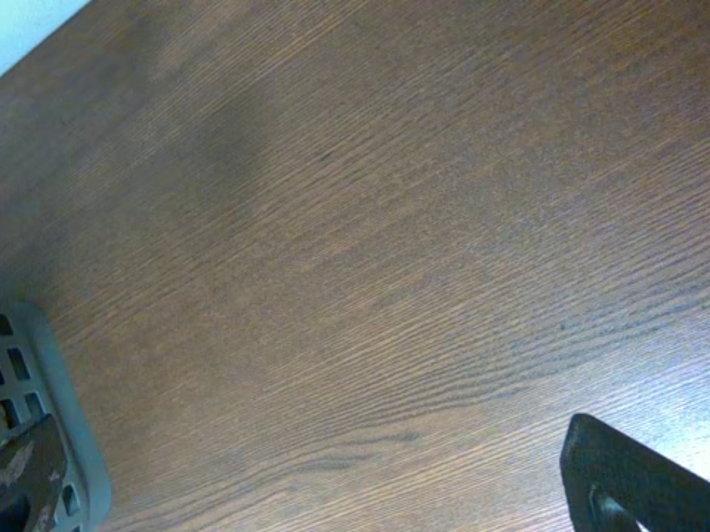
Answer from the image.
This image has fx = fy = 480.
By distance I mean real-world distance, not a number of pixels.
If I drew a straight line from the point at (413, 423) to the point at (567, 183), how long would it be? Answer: approx. 18.0 centimeters
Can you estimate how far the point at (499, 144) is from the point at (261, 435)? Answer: approx. 25.8 centimeters
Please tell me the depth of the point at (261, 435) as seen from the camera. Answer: approx. 34.3 centimeters
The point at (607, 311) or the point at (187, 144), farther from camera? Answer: the point at (187, 144)
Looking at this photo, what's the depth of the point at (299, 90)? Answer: approx. 34.1 centimeters
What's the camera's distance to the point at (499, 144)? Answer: approx. 31.2 centimeters
